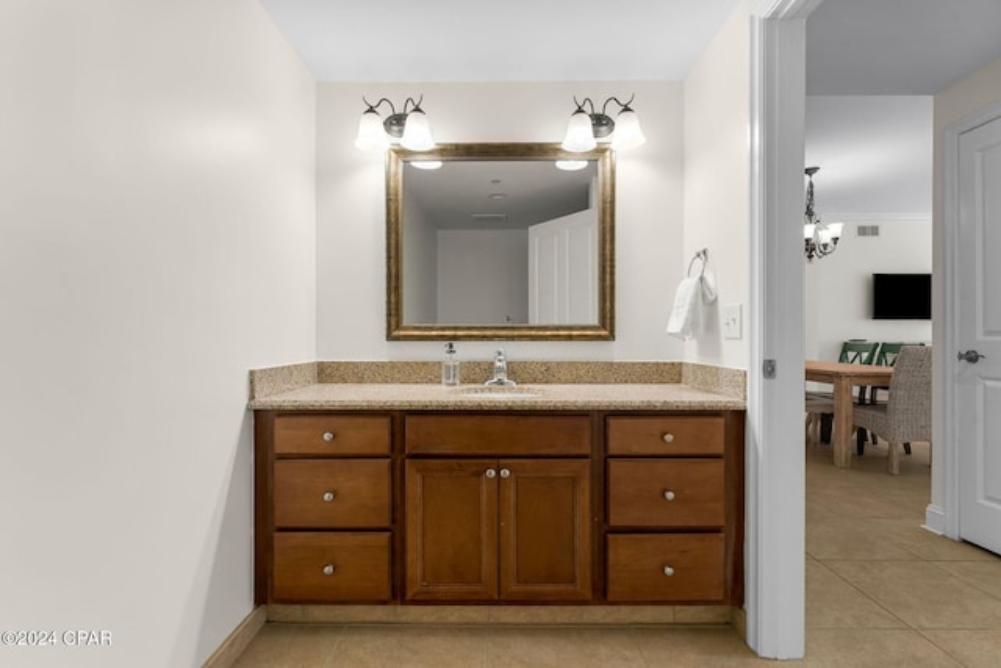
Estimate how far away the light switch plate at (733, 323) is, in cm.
203.5
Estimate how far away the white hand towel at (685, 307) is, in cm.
227.0
